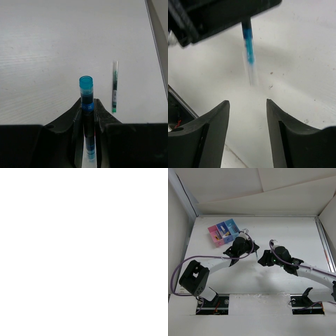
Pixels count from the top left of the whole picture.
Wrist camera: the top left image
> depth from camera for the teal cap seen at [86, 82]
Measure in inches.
about 4.0 inches
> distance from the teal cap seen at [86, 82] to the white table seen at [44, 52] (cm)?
about 18.9 centimetres
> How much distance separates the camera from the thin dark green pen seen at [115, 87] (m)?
about 0.368 metres
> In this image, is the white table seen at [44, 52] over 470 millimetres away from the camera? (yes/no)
no
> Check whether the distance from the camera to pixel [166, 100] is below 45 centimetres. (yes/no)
no
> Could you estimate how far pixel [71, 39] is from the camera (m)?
about 0.304 metres
